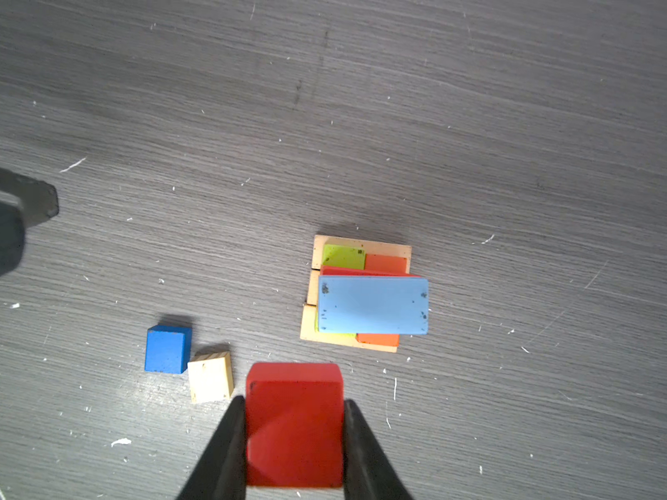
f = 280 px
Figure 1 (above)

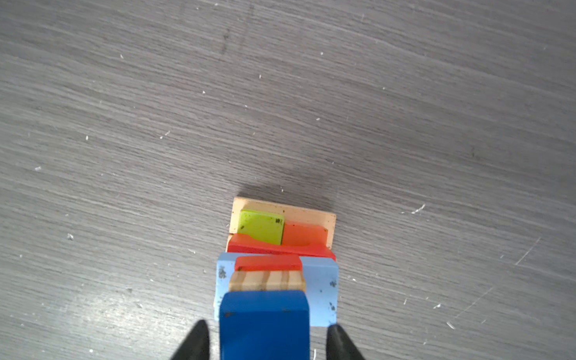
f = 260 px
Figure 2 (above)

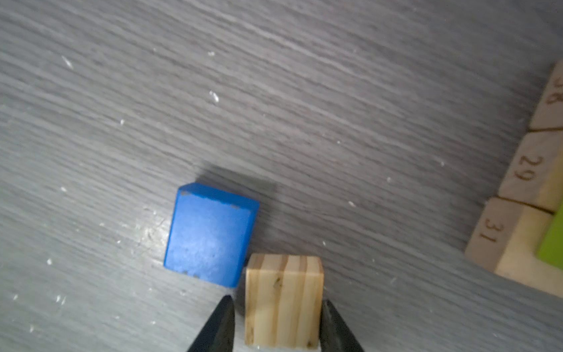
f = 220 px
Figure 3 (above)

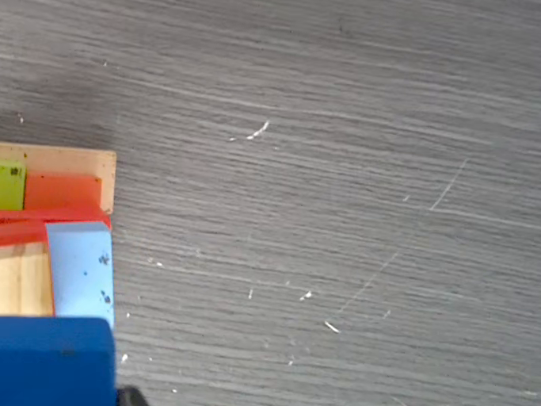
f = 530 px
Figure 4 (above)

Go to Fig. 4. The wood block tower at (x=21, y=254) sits 0.13m from the camera.
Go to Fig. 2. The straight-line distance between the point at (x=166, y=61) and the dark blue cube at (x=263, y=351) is 0.19m.
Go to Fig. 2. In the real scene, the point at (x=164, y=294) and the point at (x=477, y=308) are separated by 0.24m, point to point.
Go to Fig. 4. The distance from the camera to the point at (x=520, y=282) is 0.32m.
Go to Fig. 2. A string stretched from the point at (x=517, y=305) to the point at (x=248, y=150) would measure 0.24m.
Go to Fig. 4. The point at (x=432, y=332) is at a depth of 0.30m.
